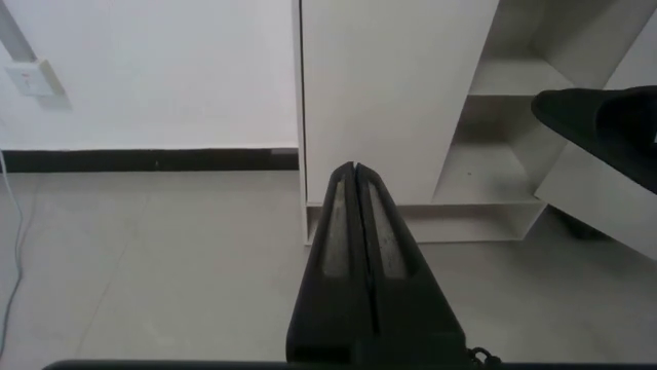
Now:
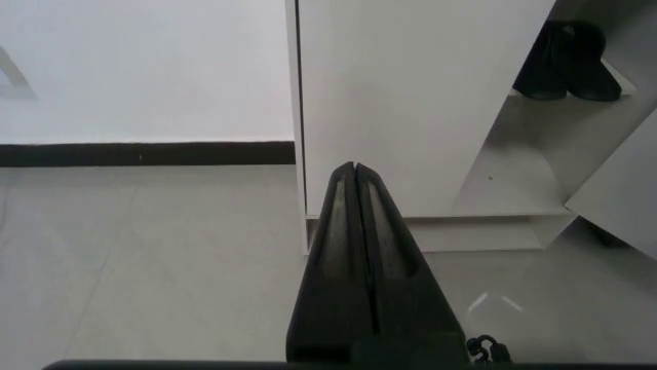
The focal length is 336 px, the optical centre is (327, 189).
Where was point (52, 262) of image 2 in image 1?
[76, 252]
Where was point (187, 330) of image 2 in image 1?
[199, 309]
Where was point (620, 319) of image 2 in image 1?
[590, 299]
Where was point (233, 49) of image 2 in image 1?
[244, 65]
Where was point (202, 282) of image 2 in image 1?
[213, 268]
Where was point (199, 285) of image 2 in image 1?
[210, 271]
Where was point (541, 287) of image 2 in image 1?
[519, 273]
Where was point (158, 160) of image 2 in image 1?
[173, 165]
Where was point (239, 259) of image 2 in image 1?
[246, 249]
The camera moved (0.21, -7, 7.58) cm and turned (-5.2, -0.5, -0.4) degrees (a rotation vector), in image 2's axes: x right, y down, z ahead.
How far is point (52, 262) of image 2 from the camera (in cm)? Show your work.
Match in image 1: (76, 252)
Lens distortion: small
Corrected for the turn = (76, 252) rotated by (5.2, 0.5, 0.4) degrees = (83, 219)
Shift in y = 219 - 262 = -43 px
Pixels from centre = 219 - 189 = 30 px
Depth = (focal length * move down - pixels from centre * move ahead) / shift = (336 * (-7) - 30 * 7.58) / (-43) = (-2352 - 227.4) / (-43) = -2579.4 / (-43) = 60.0 cm
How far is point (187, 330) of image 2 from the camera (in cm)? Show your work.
Match in image 1: (199, 309)
Lens distortion: small
Corrected for the turn = (199, 309) rotated by (5.2, 0.5, 0.4) degrees = (205, 274)
Shift in y = 274 - 330 = -56 px
Pixels from centre = 274 - 189 = 85 px
Depth = (focal length * move down - pixels from centre * move ahead) / shift = (336 * (-7) - 85 * 7.58) / (-56) = (-2352 - 644.3) / (-56) = -2996.3 / (-56) = 53.5 cm
